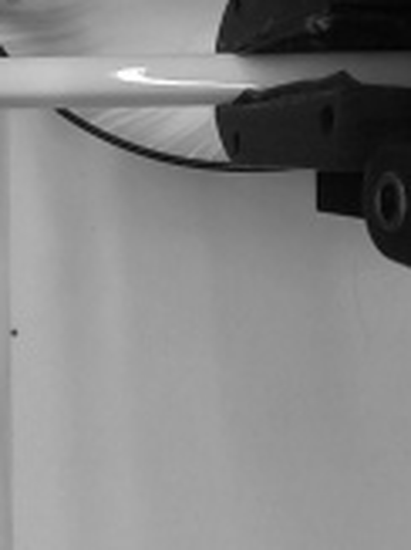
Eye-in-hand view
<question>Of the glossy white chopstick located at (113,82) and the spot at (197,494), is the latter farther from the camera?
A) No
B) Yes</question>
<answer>B)</answer>
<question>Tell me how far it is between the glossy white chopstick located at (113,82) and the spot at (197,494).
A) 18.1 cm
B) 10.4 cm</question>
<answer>B)</answer>
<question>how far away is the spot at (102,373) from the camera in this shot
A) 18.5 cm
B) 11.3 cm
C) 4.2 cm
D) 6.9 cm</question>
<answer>A)</answer>
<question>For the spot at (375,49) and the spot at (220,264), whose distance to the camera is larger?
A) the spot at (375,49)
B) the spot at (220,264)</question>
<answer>B)</answer>
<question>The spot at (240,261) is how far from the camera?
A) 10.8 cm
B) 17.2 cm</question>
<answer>B)</answer>
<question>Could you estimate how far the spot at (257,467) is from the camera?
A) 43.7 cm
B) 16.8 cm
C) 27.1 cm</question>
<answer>B)</answer>
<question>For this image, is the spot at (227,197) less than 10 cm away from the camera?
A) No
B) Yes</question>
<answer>A)</answer>
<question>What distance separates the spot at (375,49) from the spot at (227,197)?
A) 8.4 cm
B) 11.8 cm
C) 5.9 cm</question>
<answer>A)</answer>
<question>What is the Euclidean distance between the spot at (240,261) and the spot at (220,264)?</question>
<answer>0.5 cm</answer>
